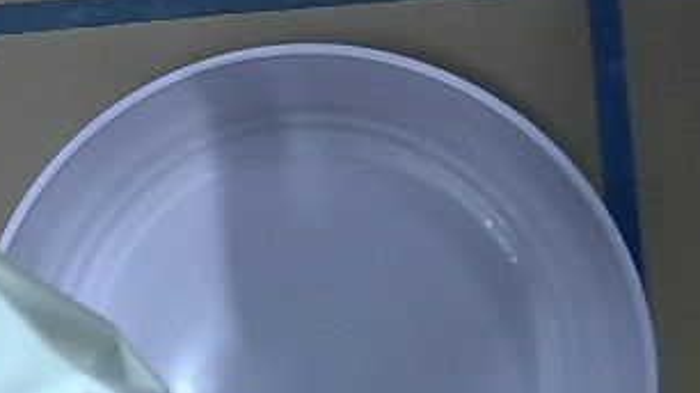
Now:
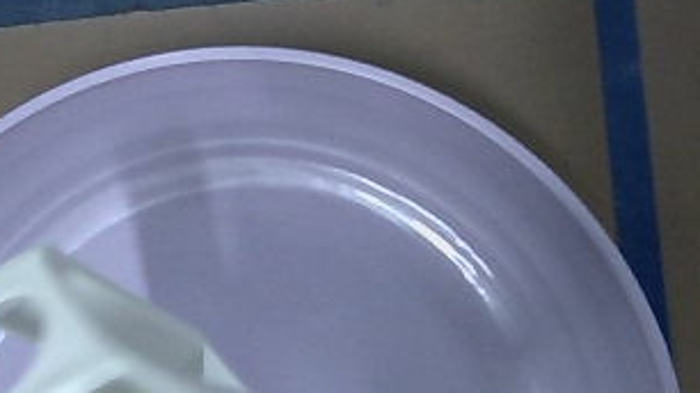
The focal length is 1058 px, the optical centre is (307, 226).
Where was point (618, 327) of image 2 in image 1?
[603, 268]
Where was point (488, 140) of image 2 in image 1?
[504, 121]
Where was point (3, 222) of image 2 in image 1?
[120, 179]
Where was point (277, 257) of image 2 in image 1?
[335, 211]
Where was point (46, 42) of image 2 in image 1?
[152, 37]
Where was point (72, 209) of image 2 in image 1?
[174, 170]
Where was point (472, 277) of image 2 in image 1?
[489, 229]
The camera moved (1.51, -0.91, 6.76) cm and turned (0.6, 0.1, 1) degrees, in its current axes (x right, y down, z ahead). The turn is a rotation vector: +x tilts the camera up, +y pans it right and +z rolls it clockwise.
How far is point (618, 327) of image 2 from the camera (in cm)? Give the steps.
Match in image 1: (603, 268)
Lens distortion: small
Without the rotation = (603, 268) rotated by (-0.6, -0.1, -1) degrees = (602, 274)
Disparity in y = 274 − 327 = -53 px
Pixels from centre = 274 − 226 = 48 px
Depth = (focal length × move down − pixels from centre × move ahead) / disparity = (1058 × (-0.91) − 48 × 6.76) / (-53) = (-962.78 − 324.48) / (-53) = -1287.26 / (-53) = 24.3 cm
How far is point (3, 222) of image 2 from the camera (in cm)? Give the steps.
Match in image 1: (120, 179)
Lens distortion: small
Without the rotation = (120, 179) rotated by (-0.6, -0.1, -1) degrees = (117, 193)
Disparity in x = 117 − 3 = 114 px
Pixels from centre = 117 − 307 = -190 px
Depth = (focal length × move right − pixels from centre × move ahead) / disparity = (1058 × 1.51 − (-190) × 6.76) / 114 = (1597.58 − (-1284.4)) / 114 = 2881.98 / 114 = 25.3 cm
